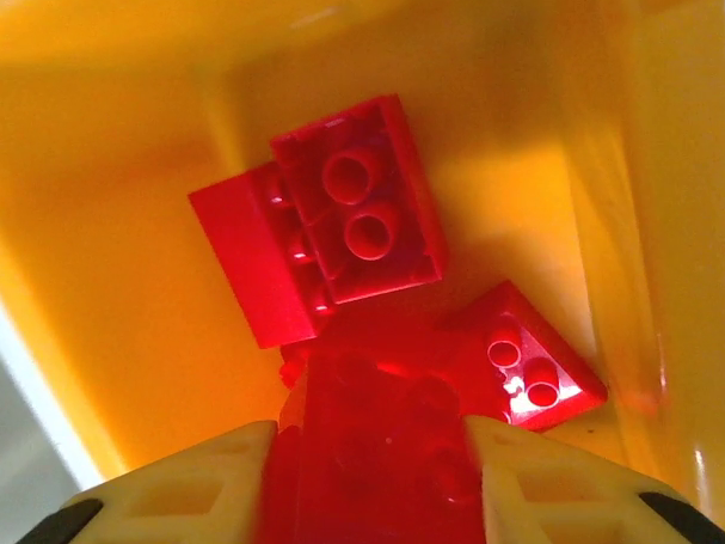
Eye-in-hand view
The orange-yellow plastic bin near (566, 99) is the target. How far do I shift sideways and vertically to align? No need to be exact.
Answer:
right 50 millimeters; up 60 millimeters
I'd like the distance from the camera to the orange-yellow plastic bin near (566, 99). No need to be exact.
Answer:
116 millimeters
